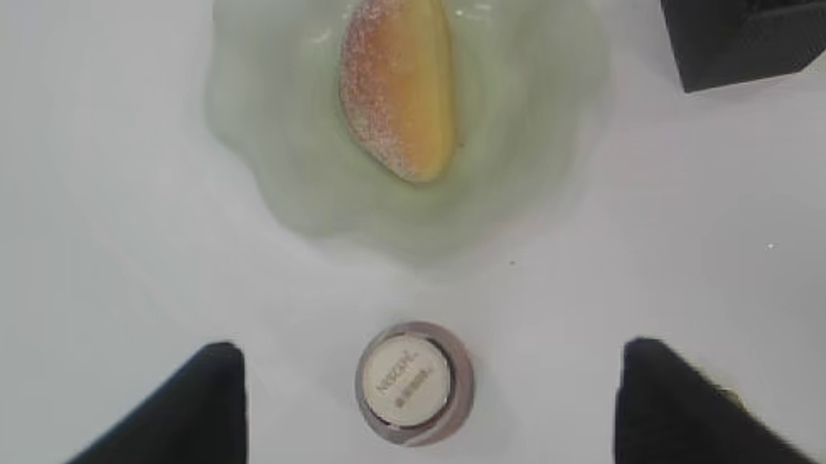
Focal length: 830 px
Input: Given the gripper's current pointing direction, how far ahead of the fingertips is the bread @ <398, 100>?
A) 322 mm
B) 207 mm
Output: A) 322 mm
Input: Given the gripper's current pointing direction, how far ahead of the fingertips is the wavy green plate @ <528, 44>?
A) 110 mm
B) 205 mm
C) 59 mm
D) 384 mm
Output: D) 384 mm
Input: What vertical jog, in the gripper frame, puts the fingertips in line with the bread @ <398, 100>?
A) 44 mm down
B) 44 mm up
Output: A) 44 mm down
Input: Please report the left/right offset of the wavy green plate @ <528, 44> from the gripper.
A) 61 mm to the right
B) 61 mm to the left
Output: A) 61 mm to the right
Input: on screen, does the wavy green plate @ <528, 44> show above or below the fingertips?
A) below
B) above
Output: B) above
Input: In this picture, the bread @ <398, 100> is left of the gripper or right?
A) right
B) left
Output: B) left
